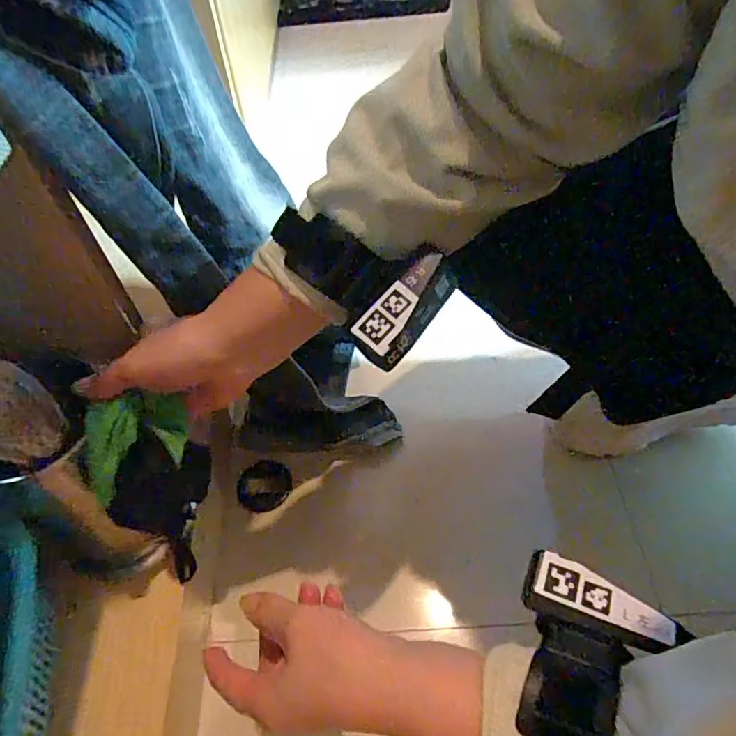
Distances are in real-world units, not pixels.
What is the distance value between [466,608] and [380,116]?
0.435 m

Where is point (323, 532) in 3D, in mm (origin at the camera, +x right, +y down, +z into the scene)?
(-47, 172, 551)

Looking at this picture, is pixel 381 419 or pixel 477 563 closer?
pixel 477 563

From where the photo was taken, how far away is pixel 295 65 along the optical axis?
1.246m

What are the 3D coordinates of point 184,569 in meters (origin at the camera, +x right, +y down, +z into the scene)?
(-0.155, 0.169, 0.442)

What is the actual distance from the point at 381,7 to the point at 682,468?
5.094ft

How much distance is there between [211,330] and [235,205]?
0.155 meters

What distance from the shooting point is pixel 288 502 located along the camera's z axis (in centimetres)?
56.9

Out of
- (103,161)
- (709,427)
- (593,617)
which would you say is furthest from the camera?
(709,427)

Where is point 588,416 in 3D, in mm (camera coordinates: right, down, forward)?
(252, 55, 599)

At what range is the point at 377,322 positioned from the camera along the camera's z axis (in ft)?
0.928

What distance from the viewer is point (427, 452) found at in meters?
0.600

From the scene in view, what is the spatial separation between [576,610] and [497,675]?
4.8 cm

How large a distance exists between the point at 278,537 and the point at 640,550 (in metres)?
0.364

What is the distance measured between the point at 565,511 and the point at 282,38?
137.2 cm

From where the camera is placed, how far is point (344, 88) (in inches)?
51.49

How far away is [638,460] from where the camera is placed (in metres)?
0.565

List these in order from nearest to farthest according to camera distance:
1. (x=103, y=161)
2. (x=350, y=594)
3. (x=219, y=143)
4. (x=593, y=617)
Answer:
(x=593, y=617)
(x=103, y=161)
(x=219, y=143)
(x=350, y=594)

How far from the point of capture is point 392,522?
0.560 metres

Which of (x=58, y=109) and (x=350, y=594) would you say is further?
(x=350, y=594)

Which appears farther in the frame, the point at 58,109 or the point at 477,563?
the point at 477,563

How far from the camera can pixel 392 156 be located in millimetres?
269

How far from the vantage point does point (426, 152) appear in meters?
0.261
